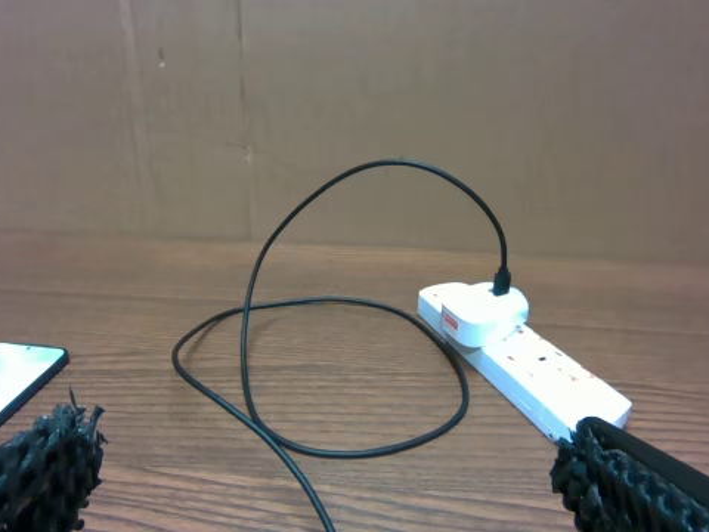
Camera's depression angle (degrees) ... 26 degrees
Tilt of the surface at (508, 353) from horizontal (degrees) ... 11 degrees
